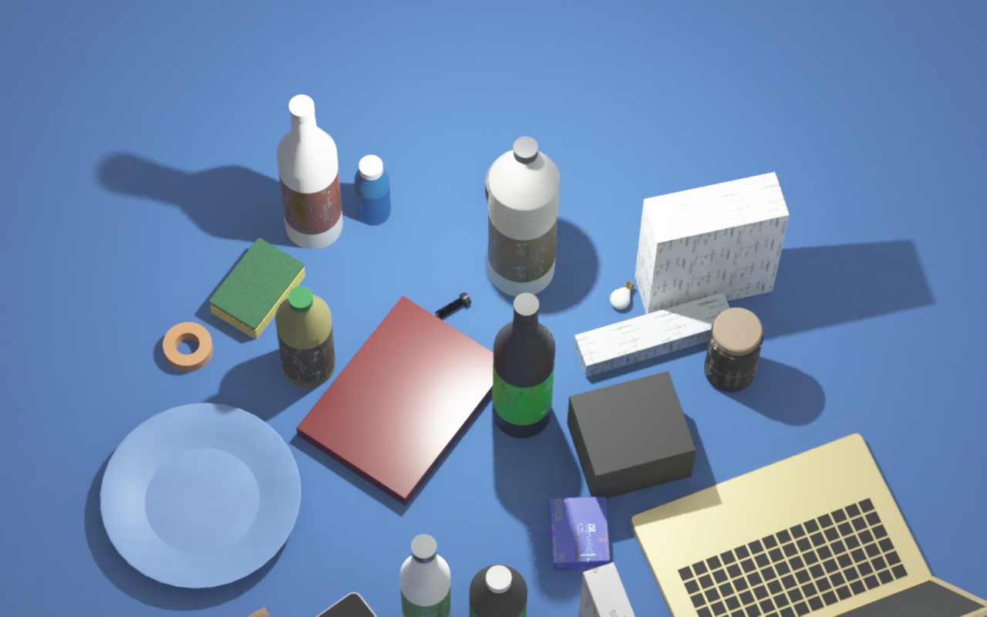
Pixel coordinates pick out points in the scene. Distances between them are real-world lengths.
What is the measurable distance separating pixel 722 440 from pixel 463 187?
1.625 feet

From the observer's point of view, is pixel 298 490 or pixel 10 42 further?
pixel 10 42

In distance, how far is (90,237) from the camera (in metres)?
3.527

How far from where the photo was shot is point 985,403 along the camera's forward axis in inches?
134.95

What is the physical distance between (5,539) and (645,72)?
42.00 inches

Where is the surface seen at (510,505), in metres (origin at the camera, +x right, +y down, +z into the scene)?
(0.021, 0.248, 3.358)

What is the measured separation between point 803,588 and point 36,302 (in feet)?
3.465

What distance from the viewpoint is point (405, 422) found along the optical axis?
11.097ft

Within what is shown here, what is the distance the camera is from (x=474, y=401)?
3.396 m

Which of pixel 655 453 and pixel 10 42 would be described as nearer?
pixel 655 453

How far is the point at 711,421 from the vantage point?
134.38 inches

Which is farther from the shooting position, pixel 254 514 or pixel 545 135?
pixel 545 135

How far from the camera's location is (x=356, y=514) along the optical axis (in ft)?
10.995

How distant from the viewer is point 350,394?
3.399 metres

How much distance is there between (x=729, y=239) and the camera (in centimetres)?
333.4

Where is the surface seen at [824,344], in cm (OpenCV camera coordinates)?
(42.9, 4.6, 346.4)

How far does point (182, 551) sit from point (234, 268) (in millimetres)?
387
